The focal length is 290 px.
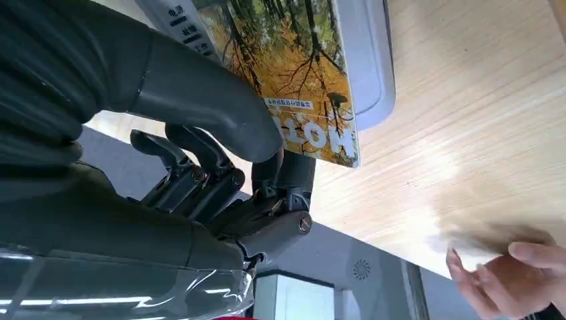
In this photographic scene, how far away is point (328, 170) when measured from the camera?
0.246 meters

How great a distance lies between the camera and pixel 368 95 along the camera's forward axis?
14.5cm

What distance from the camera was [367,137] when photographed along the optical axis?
0.208 m
